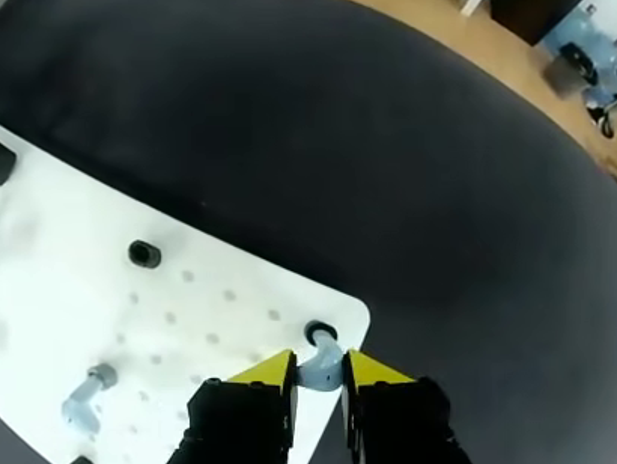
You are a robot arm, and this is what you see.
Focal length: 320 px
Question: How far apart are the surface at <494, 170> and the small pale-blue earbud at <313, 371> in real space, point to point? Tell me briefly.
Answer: About 0.155 meters.

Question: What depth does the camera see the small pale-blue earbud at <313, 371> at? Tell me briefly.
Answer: Close to 0.105 meters.

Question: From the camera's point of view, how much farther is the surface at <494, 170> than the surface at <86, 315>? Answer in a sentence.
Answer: The surface at <494, 170> is farther by 0.049 meters.

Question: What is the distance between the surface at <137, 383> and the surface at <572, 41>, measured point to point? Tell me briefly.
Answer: Close to 2.122 meters.

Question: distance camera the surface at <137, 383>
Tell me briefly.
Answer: Estimated at 0.118 meters.

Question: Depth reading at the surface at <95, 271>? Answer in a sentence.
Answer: It's about 0.125 meters away.

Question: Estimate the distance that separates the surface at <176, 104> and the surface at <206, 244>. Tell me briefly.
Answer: Around 0.079 meters.

